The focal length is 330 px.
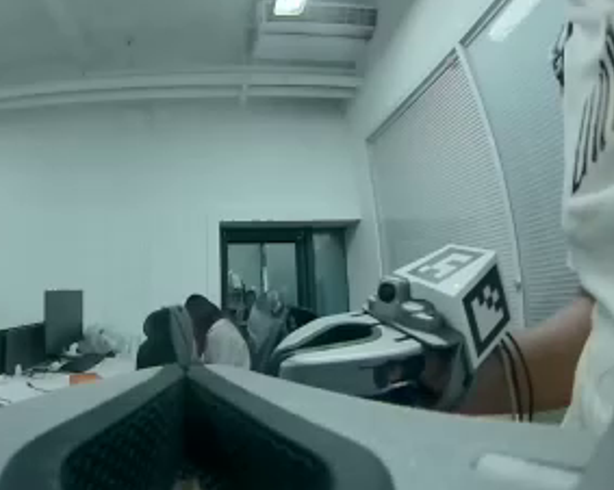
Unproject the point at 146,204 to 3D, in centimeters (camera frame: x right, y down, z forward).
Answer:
(-128.4, -32.0, 242.4)

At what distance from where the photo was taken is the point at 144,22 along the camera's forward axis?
2167mm

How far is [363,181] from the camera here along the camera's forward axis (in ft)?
9.338

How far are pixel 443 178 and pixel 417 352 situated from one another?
195.8cm

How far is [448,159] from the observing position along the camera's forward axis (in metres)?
1.951

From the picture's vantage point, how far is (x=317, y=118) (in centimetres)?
297.9

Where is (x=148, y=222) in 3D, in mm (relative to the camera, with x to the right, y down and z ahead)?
(-1254, -172, 2415)

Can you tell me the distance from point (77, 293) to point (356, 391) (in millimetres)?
2291

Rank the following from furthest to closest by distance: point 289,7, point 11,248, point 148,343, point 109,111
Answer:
point 109,111, point 11,248, point 289,7, point 148,343

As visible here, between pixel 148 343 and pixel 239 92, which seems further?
pixel 239 92

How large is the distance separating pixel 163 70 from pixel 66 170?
48.82 inches

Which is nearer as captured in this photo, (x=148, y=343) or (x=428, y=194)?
(x=148, y=343)

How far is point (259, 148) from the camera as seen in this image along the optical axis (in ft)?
9.096

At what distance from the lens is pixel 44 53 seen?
80.63 inches

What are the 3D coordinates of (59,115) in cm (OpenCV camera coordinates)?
(-219.7, -120.1, 226.2)

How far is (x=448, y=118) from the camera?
1888 mm

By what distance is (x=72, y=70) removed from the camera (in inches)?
94.92

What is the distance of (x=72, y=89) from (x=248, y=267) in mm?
2179

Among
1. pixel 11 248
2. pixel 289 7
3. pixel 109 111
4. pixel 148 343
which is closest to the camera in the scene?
pixel 148 343

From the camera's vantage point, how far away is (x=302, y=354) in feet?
0.809

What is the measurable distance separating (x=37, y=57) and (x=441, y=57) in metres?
3.357

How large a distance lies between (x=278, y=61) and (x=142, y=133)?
1356 mm
